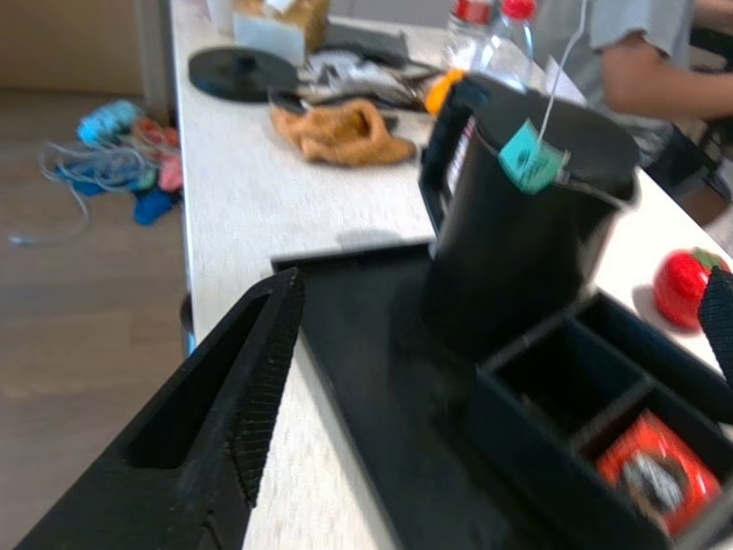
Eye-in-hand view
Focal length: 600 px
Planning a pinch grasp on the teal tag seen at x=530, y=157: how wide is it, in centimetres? 3.9
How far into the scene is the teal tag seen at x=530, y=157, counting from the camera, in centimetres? 37.0
